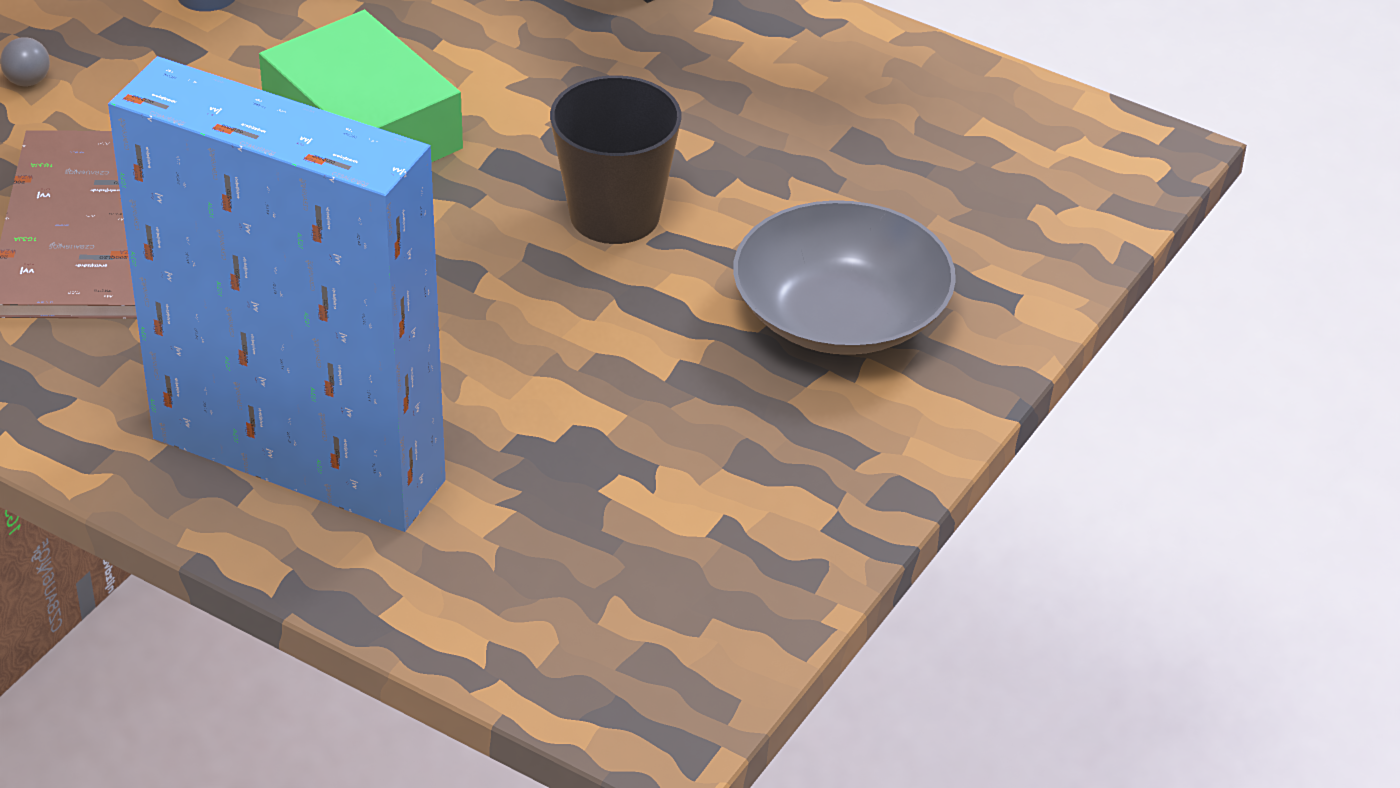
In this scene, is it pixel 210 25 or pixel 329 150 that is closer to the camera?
pixel 329 150

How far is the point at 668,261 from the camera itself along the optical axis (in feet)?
6.862

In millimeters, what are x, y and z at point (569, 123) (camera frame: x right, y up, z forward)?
(-91, 188, 2097)

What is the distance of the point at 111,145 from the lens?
2.151m

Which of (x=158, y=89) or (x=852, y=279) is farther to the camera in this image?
(x=852, y=279)

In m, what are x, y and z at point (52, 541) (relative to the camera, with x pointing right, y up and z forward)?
(-0.624, -0.142, 2.903)

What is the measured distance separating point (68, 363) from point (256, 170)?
12.72 inches

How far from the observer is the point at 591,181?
2058mm

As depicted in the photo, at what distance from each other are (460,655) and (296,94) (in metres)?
0.516

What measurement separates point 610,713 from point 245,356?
0.317 m

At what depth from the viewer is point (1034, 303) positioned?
6.787 ft

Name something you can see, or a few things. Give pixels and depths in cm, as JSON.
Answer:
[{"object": "bowl", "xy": [844, 276], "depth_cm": 207.8}, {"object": "box", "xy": [284, 289], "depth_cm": 179.7}]

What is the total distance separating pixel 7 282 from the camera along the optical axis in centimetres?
203.9

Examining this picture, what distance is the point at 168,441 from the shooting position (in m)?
1.942

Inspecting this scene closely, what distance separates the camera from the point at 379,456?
1856 mm

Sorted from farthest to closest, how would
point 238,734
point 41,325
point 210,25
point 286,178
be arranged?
point 238,734 → point 210,25 → point 41,325 → point 286,178

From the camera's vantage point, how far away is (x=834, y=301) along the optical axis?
81.05 inches

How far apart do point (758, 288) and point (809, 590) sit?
268 millimetres
